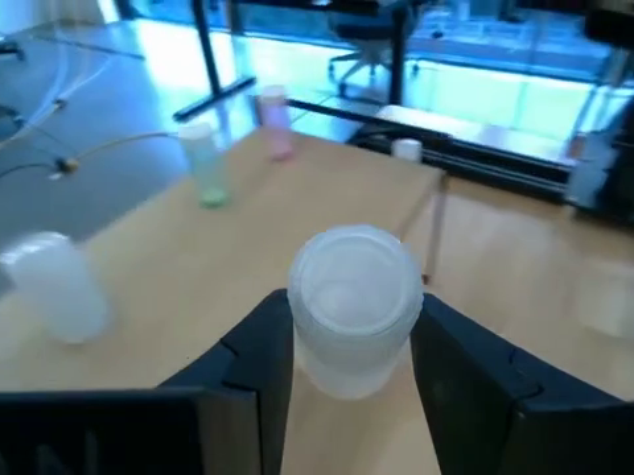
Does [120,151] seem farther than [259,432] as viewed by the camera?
Yes

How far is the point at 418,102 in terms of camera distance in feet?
8.292

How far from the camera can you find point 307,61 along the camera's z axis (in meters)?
3.141

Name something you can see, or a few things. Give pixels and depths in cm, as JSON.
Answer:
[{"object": "white-capped medicine bottle", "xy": [353, 302], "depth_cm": 9.7}]

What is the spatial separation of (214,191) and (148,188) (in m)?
1.956

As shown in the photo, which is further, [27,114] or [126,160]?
[27,114]

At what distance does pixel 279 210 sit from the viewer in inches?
13.15

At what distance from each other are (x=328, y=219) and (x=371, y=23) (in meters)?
2.300

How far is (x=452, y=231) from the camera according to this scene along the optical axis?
524 mm

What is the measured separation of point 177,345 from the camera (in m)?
0.242

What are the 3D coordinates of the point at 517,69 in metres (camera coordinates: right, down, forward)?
(1.295, -1.090, 2.752)

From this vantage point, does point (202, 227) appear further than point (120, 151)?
No

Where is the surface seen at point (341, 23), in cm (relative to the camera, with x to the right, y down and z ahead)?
(13.9, -122.2, 243.4)

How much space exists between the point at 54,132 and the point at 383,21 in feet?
6.744

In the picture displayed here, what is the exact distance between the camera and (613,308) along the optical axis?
424 millimetres

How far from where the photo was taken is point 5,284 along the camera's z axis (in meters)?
1.663

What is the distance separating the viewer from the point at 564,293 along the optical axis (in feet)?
1.445

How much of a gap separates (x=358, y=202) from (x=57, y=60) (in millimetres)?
4137
